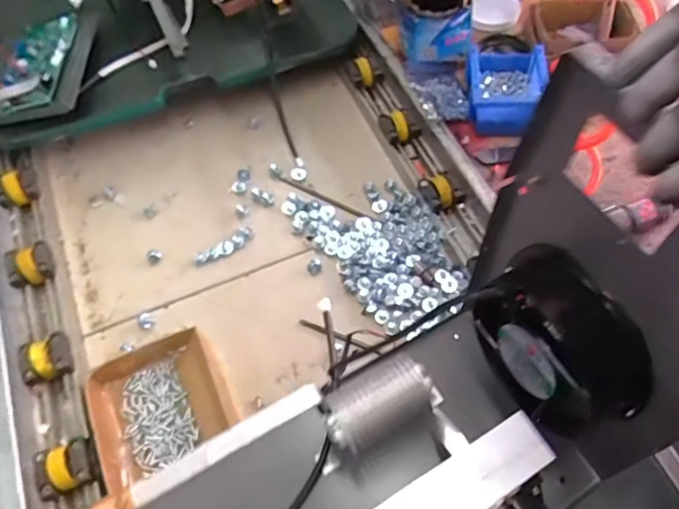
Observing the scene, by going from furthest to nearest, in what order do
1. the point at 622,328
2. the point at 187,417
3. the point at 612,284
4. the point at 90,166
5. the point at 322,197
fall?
the point at 90,166 → the point at 322,197 → the point at 187,417 → the point at 612,284 → the point at 622,328

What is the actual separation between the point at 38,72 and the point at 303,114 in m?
0.392

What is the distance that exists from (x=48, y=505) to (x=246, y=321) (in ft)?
0.991

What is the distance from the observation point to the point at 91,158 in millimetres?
947

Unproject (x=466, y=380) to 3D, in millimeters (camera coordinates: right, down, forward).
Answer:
(145, 145, 576)

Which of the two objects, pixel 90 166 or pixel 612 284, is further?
pixel 90 166

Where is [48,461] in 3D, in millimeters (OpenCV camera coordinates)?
(-317, 229, 606)

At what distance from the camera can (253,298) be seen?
771 mm

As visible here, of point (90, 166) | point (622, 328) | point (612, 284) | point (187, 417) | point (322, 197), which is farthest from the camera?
point (90, 166)

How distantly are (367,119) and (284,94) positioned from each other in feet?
0.464

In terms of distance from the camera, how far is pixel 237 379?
0.686 m

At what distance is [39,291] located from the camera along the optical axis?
2.548 ft

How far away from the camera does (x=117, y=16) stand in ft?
3.210

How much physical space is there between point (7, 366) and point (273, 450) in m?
0.358

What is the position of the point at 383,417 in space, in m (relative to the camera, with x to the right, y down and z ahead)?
(0.038, 0.143, 0.445)

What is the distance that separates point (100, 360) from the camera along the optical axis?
72.0cm

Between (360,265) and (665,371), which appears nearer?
(665,371)

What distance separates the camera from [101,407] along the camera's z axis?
674 millimetres

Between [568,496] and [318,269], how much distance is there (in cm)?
44.3

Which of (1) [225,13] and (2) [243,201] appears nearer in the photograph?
(2) [243,201]

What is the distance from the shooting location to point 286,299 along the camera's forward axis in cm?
76.0

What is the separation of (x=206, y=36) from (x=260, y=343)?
55.2 centimetres

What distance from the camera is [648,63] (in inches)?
10.19
